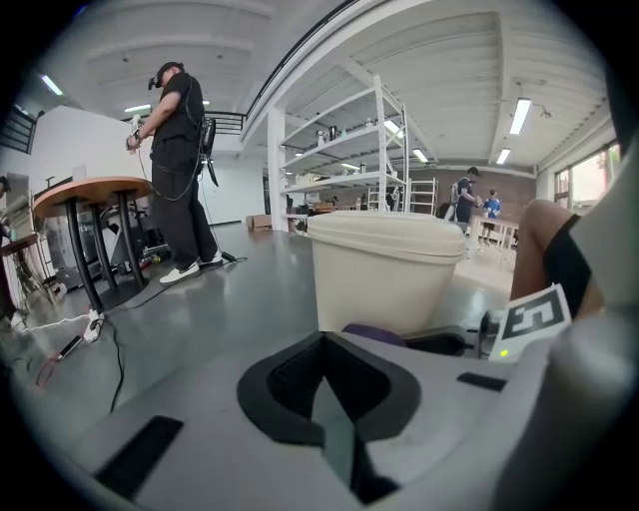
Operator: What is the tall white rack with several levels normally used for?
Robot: It is normally used for storing things on its shelves.
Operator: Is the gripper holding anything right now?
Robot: No, it does not appear to be holding anything.
Operator: The point at (442, 178) is how far from the trash bin at (384, 274), in centimeters?
Robot: Approx. 674.4 centimeters
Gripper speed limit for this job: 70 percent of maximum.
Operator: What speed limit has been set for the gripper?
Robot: 70 percent of maximum
Operator: Measure how far the point at (253, 320) and the point at (187, 217) are from each other. Answer in centimeters.
Robot: Approx. 84.6 centimeters
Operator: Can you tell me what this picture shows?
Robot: It is a fisheye view from a gripper in a large indoor workspace, with a lidded cream container ahead, a round wooden table, white shelving and several people around.
